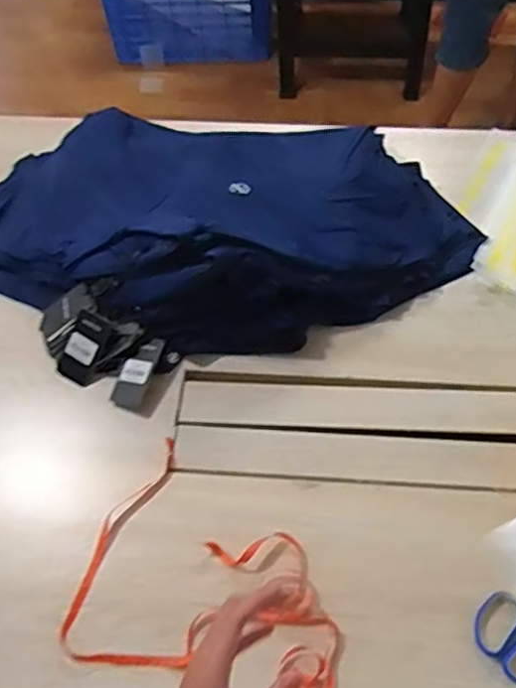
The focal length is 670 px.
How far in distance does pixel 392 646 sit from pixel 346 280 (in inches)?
17.74

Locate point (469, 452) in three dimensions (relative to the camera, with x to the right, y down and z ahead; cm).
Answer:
(26.6, 13.5, 82.9)

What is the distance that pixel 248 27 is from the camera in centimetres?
234.4

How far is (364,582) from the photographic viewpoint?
0.758 m

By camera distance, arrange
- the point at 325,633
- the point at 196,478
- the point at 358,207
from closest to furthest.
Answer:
the point at 325,633
the point at 196,478
the point at 358,207

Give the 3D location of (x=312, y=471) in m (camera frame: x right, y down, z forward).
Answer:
(0.069, 0.158, 0.835)

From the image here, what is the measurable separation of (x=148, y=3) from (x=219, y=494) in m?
2.035

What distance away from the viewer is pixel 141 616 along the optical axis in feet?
2.456

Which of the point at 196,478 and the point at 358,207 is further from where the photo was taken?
the point at 358,207

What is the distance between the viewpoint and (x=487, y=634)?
705mm

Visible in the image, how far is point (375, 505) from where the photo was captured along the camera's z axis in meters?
0.799

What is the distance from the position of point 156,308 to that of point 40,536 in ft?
1.024

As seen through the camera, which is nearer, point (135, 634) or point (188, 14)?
point (135, 634)

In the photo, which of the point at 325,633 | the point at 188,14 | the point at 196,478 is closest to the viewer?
the point at 325,633

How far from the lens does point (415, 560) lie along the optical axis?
76.4cm

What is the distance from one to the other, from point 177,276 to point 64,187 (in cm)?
30.3

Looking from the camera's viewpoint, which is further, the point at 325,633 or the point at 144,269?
the point at 144,269

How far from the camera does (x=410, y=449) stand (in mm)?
840

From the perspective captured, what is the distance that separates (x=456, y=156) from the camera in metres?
1.118

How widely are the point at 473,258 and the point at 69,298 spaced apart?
587 mm

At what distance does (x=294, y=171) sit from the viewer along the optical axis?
1019mm

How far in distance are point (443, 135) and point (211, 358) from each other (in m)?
0.589

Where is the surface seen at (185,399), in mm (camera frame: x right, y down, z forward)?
(-95, 72, 890)
